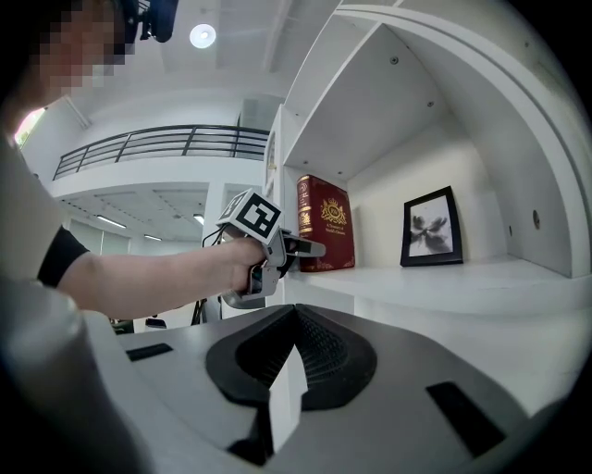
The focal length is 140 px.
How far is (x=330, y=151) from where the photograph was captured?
33.7 cm

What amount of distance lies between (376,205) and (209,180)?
207.5 cm

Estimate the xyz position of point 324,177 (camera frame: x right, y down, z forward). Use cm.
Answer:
(9.3, -19.4, 44.2)

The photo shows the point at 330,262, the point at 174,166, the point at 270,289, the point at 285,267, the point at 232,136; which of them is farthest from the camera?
the point at 232,136

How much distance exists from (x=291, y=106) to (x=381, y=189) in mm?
479

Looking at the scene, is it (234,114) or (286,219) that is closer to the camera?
(286,219)

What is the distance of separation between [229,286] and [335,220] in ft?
0.917

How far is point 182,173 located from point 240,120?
1921 mm

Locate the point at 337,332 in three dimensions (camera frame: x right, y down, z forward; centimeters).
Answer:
(2.2, 5.3, 6.5)

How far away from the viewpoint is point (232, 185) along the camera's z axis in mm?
1851

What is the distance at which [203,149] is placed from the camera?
2.002 meters

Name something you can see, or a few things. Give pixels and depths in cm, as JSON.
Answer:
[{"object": "book", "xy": [326, 235], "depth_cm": 32.2}]

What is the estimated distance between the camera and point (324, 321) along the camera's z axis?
0.258 ft

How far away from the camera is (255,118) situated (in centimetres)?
262.1

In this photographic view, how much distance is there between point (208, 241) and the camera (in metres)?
1.514

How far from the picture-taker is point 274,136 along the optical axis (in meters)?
0.559

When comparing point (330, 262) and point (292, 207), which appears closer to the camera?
point (330, 262)

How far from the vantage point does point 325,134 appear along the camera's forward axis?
0.930 feet
